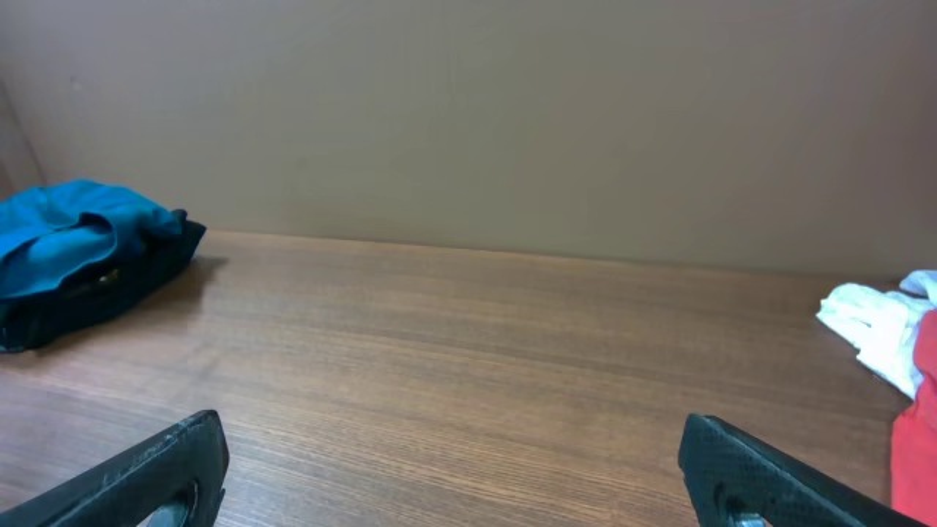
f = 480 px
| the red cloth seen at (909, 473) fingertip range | 36.4 cm. |
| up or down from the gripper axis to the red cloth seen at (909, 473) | Down. |
